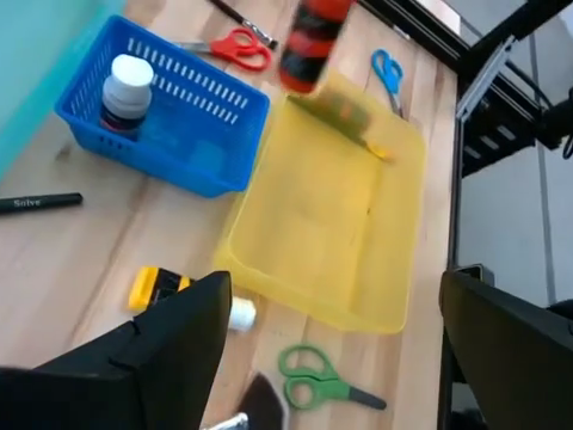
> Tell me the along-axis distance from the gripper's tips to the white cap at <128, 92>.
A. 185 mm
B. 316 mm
A. 185 mm
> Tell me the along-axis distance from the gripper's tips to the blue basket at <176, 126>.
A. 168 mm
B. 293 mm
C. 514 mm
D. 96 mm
B. 293 mm
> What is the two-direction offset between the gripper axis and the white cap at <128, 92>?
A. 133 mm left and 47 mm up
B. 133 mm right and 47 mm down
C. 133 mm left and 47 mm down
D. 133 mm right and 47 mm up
A. 133 mm left and 47 mm up
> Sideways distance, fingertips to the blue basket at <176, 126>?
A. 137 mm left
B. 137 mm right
A. 137 mm left
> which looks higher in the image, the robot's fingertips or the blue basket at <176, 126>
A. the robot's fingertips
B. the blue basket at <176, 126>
B. the blue basket at <176, 126>
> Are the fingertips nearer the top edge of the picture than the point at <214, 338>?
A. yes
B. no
A. yes
